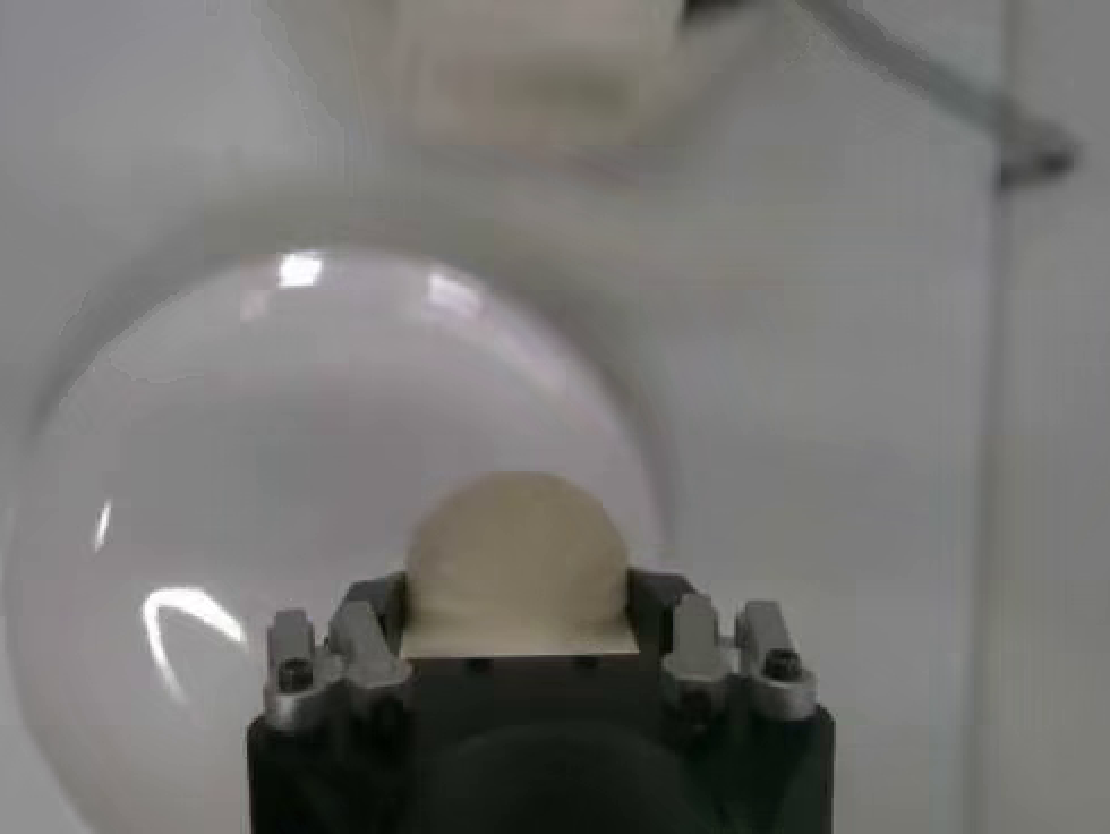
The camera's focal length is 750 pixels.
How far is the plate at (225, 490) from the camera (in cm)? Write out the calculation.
Actual size ≈ 30.3 cm
Edges: (20, 688), (554, 333)
Size in pixels = √((554 - 20)² + (688 - 333)²) = 641 px
Distance from the camera = focal length × actual size / size in pixels = 750 × 30.3 / 641 = 35.5 cm
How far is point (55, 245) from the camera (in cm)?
37.4
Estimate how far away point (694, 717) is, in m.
0.147
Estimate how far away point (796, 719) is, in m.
0.148
